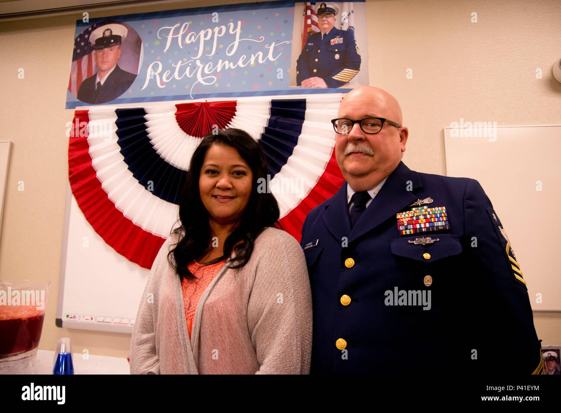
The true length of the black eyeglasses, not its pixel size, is 15.7 cm.
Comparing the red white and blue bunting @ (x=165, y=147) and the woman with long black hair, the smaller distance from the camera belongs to the woman with long black hair.
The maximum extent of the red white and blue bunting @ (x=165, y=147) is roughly 96.5 cm.
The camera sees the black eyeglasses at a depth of 82.5 cm.
